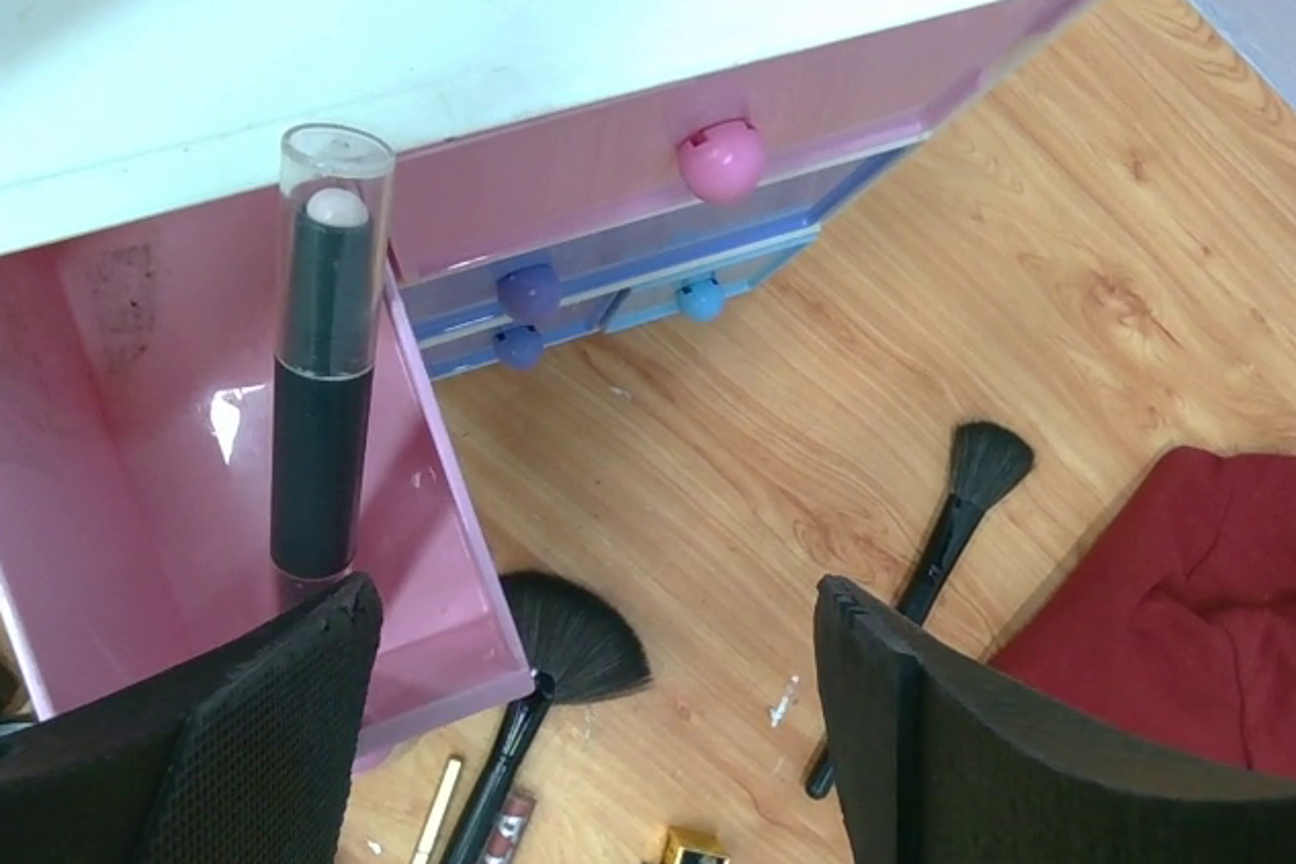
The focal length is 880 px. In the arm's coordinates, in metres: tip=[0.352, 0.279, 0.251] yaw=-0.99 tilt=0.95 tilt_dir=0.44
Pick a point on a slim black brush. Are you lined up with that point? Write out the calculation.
Slim black brush: at (580, 639)
Spot straight below the gripper: (520, 565)
Offset right in the image ~ 0.025 m
Offset up in the image ~ -0.031 m
Image right, in the arm's axes = (cos(yaw), sin(yaw)) = (cos(-0.99), sin(-0.99)) = (0.549, -0.836)
Image up, in the arm's axes = (-sin(yaw), cos(yaw)) = (0.836, 0.549)
Move = offset right * image right + offset up * image up = 0.025 * (0.549, -0.836) + (-0.031) * (0.836, 0.549) = (-0.012, -0.038) m
New position = tip + move = (0.352, 0.279) + (-0.012, -0.038) = (0.340, 0.241) m
Length of the move = sqrt((-0.012)**2 + (-0.038)**2) = 0.040 m
Lined up (within 0.02 m)? 0.040 >= 0.02, so no
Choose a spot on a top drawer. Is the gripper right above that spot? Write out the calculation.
Top drawer: at (574, 173)
Spot straight below the gripper: (520, 565)
Offset right in the image ~ -0.001 m
Offset up in the image ~ 0.084 m
Image right, in the arm's axes = (cos(yaw), sin(yaw)) = (cos(-0.99), sin(-0.99)) = (0.549, -0.836)
Image up, in the arm's axes = (-sin(yaw), cos(yaw)) = (0.836, 0.549)
Move = offset right * image right + offset up * image up = -0.001 * (0.549, -0.836) + 0.084 * (0.836, 0.549) = (0.070, 0.047) m
New position = tip + move = (0.352, 0.279) + (0.070, 0.047) = (0.422, 0.326) m
Length of the move = sqrt(0.070**2 + 0.047**2) = 0.084 m
Lined up (within 0.02 m)? 0.084 >= 0.02, so no
